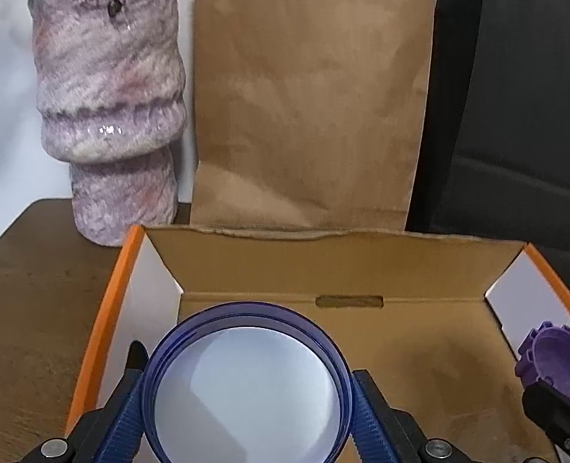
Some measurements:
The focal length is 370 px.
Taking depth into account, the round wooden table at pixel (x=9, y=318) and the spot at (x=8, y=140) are 263 millimetres apart.
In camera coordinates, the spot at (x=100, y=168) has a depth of 274 millimetres.
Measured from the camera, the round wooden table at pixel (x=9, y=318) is 229 millimetres away.
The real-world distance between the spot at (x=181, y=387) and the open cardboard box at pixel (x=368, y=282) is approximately 201 millimetres.
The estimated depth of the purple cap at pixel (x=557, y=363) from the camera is 149 millimetres.
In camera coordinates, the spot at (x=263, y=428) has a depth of 103 millimetres.
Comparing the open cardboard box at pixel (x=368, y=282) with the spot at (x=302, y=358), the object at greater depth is the open cardboard box at pixel (x=368, y=282).
